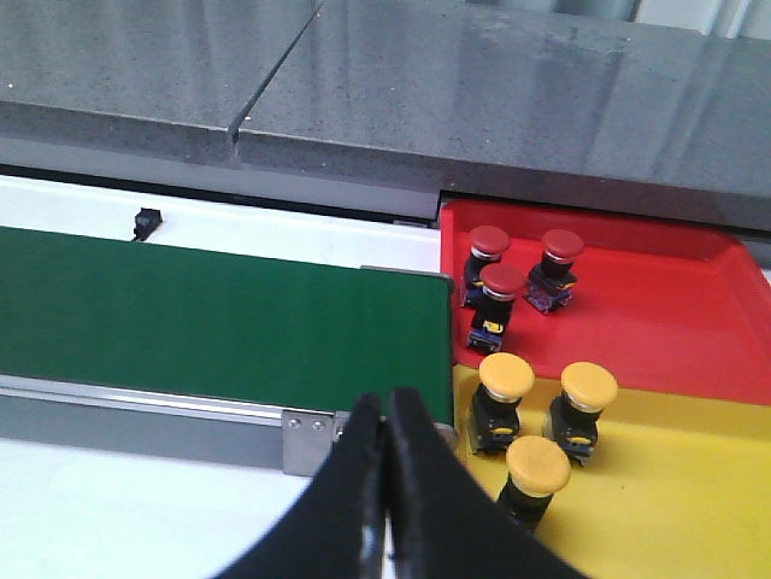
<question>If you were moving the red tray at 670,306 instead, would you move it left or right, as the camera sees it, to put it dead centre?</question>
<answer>left</answer>
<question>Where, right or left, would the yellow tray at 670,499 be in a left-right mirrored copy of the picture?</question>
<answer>left</answer>
